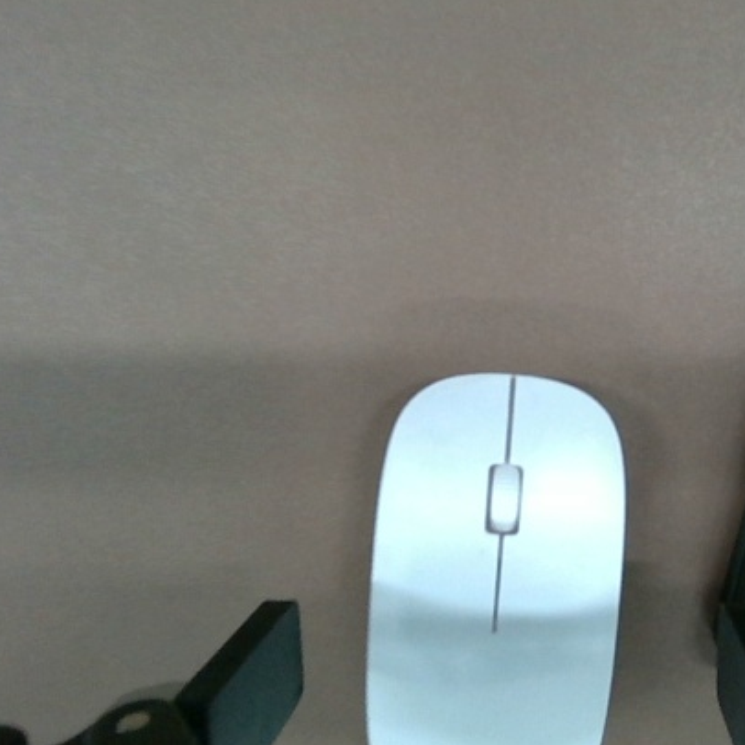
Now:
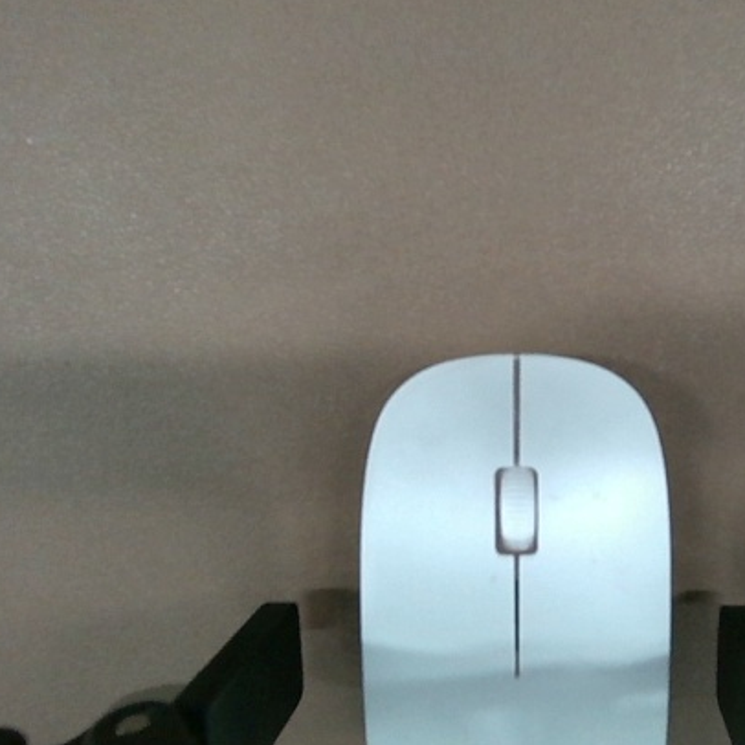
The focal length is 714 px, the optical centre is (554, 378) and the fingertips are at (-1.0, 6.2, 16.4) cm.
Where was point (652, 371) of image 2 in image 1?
[621, 396]
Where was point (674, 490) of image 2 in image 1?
[631, 494]
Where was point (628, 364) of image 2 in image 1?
[602, 389]
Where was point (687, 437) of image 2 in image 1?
[645, 452]
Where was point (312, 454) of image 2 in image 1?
[338, 442]
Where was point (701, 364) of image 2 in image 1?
[661, 393]
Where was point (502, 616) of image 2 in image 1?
[485, 583]
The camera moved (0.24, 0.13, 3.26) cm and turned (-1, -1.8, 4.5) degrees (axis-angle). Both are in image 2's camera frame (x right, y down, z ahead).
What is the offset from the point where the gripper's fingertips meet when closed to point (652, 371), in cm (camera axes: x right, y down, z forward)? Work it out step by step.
Match in image 1: (621, 396)
Lens distortion: small
With the camera's turn undone = (621, 396) rotated by (1, 1.8, -4.5) degrees = (644, 377)
Disparity in x = 644 - 652 = -8 px, too small to triangulate
Estimated depth ≈ 14.6 cm
Right of the camera = (x - centre x) * depth / focal length = (652 - 554) * 14.6 / 714 = 2.0 cm
Down from the camera = (y - centre y) * depth / focal length = (371 - 378) * 14.6 / 714 = -0.1 cm
Offset = (right, down, depth) - fingertips = (2.0, -0.1, 14.6) - (-1.0, 6.2, 16.4) = (3.0, -6.3, -1.8) cm
Would the fingertips close on that exact spot? no
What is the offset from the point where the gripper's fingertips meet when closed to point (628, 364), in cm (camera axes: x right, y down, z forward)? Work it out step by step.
Match in image 1: (602, 389)
Lens distortion: small
With the camera's turn undone = (602, 389) rotated by (1, 1.8, -4.5) degrees = (625, 372)
Disparity in y = 372 - 364 = 8 px, too small to triangulate
Estimated depth ≈ 14.5 cm
Right of the camera = (x - centre x) * depth / focal length = (628 - 554) * 14.5 / 714 = 1.5 cm
Down from the camera = (y - centre y) * depth / focal length = (364 - 378) * 14.5 / 714 = -0.3 cm
Offset = (right, down, depth) - fingertips = (1.5, -0.3, 14.5) - (-1.0, 6.2, 16.4) = (2.5, -6.5, -1.9) cm
Would the fingertips close on that exact spot? no
